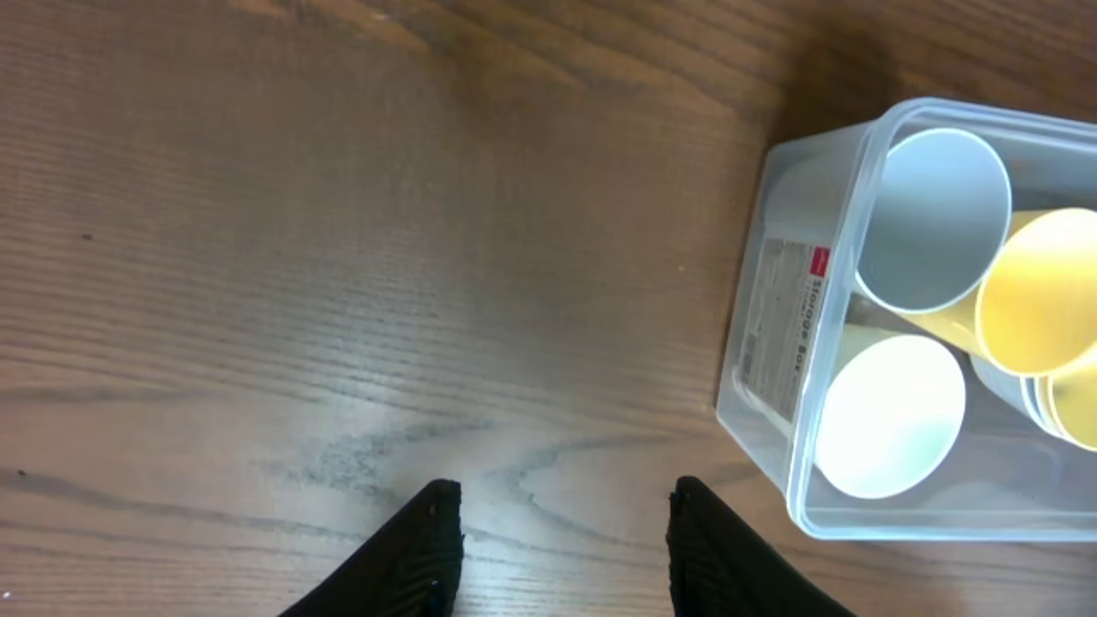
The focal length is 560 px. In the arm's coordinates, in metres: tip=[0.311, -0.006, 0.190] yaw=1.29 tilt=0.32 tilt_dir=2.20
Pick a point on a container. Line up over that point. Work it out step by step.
Container: at (765, 343)
Going straight down, the gripper lands at: (473, 298)
Gap right in the picture ~ 0.139 m
Gap up in the picture ~ -0.018 m
Picture right, in the arm's axes = (cos(yaw), sin(yaw)) = (cos(1.29), sin(1.29)) = (0.277, 0.961)
Picture up, in the arm's axes = (-sin(yaw), cos(yaw)) = (-0.961, 0.277)
Move = gap right * picture right + gap up * picture up = 0.139 * (0.277, 0.961) + (-0.018) * (-0.961, 0.277) = (0.056, 0.129) m
New position = tip + move = (0.311, -0.006) + (0.056, 0.129) = (0.367, 0.123) m
Distance to move = sqrt(0.056**2 + 0.129**2) = 0.141 m
Already lined up (within 0.02 m)? 0.141 >= 0.02, so no
